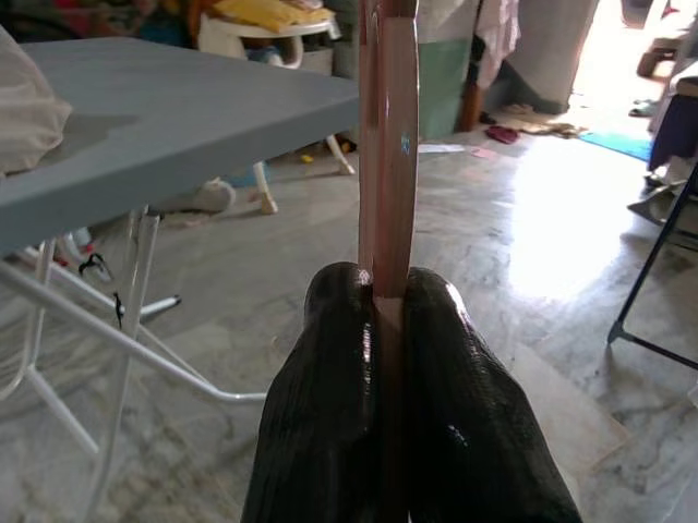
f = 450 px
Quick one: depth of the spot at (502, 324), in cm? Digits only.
127.7
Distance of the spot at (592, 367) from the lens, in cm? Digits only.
115.0
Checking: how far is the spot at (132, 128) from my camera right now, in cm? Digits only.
48.3
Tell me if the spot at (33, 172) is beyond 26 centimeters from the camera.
yes
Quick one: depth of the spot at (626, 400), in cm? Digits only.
106.7
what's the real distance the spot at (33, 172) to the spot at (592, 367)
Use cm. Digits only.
123.4
